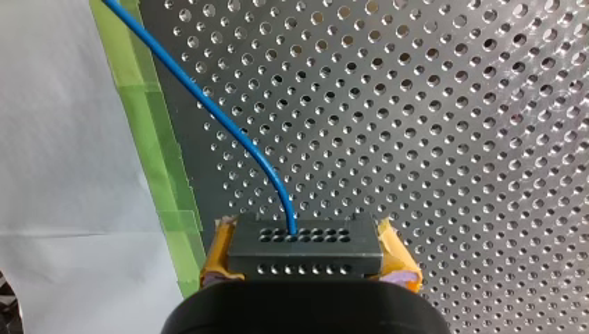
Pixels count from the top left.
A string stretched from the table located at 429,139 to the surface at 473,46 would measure 77 millimeters.
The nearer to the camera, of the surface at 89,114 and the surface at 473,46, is the surface at 473,46.
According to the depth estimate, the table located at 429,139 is 345 millimeters from the camera.
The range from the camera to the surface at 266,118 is 356 millimeters.
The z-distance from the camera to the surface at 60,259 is 497 millimeters.
